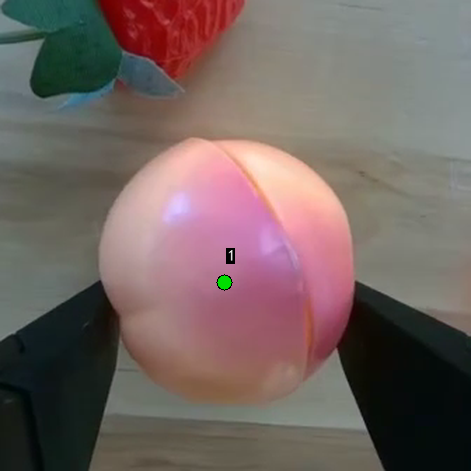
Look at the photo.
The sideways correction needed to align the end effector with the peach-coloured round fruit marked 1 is 0.005 meters left.
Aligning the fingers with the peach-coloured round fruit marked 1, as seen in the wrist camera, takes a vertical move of 0.018 meters up.
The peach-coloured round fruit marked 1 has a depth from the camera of 0.080 meters.
